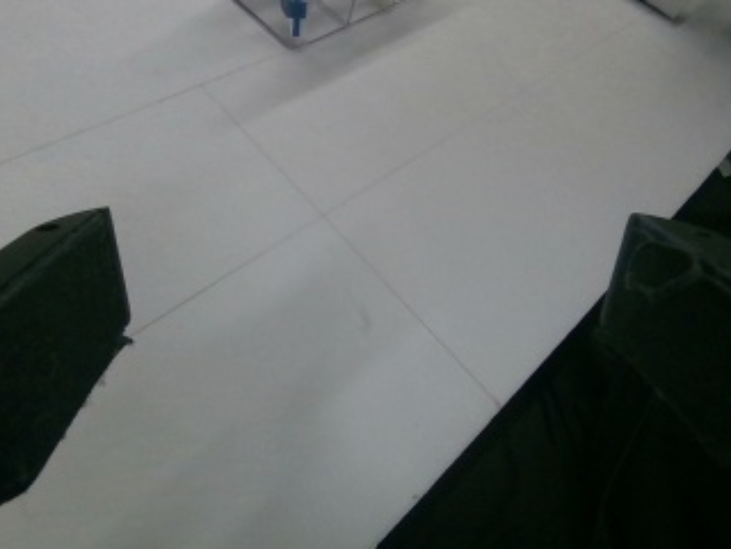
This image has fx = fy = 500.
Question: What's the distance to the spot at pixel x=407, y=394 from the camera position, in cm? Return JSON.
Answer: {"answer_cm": 18.9}

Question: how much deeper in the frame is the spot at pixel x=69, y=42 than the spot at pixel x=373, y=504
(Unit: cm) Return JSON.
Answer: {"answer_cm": 5.9}

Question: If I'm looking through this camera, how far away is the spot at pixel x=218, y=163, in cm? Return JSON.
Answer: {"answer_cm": 21.6}

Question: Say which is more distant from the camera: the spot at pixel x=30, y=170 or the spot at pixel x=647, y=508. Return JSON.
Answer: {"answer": "spot at pixel x=647, y=508"}

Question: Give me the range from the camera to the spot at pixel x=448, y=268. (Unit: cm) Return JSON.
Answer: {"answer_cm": 22.3}

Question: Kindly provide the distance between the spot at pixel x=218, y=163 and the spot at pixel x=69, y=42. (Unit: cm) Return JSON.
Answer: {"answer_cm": 9.8}

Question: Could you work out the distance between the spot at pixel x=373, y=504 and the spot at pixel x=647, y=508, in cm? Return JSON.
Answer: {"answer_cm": 15.5}

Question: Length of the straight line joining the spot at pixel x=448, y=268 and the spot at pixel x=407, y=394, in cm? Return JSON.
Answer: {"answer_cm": 6.2}

